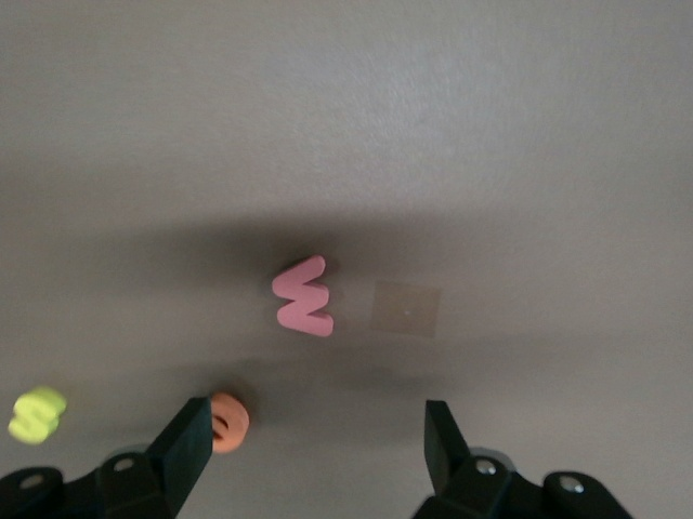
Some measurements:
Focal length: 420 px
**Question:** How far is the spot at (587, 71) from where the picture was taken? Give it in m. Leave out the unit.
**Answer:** 0.171

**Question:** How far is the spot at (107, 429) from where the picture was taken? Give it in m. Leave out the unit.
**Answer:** 0.210

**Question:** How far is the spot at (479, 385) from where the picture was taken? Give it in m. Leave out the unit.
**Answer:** 0.198

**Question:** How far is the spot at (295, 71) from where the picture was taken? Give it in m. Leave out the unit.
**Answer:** 0.176

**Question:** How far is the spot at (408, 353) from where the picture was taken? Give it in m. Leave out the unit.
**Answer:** 0.197

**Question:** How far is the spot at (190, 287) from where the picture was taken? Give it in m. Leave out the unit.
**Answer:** 0.195

